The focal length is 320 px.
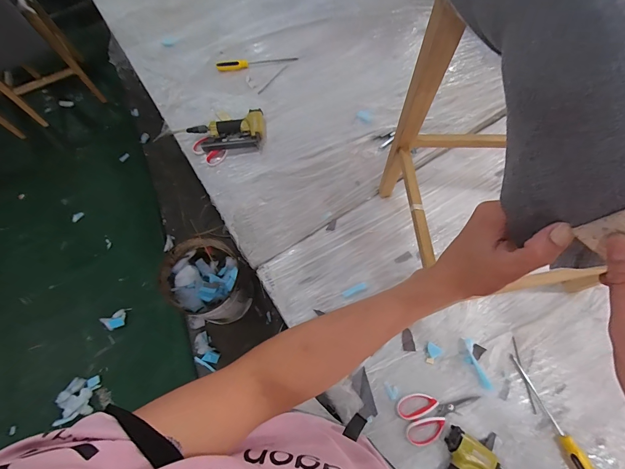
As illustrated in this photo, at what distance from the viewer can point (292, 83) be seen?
1146mm

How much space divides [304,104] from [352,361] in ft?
3.15

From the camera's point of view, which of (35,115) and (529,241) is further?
(35,115)

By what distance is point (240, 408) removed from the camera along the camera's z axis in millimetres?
315

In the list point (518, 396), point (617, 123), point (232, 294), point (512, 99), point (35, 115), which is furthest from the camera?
point (35, 115)

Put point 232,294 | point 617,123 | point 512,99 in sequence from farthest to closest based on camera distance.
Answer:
1. point 232,294
2. point 512,99
3. point 617,123

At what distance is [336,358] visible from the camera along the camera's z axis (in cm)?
34.3

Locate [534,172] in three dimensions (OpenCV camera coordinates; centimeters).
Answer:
(17.6, -4.9, 25.3)

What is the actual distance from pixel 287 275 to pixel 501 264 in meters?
0.64

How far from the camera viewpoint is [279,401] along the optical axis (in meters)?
0.34

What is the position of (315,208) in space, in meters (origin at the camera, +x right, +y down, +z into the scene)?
(0.010, -0.077, 0.927)

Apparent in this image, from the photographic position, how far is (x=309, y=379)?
344mm

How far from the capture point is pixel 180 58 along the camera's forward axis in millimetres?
1177

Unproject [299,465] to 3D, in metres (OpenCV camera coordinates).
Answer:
(-0.013, 0.223, 0.310)

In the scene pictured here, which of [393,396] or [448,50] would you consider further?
[393,396]

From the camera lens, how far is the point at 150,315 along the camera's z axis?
1.41 metres

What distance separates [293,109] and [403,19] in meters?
0.56

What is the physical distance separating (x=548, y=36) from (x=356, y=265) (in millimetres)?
669

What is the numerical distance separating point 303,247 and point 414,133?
1.350 ft

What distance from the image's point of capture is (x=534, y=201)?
0.835 ft

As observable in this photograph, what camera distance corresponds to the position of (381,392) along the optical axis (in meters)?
0.74

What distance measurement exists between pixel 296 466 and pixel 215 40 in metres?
1.40

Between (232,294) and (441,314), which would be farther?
(232,294)
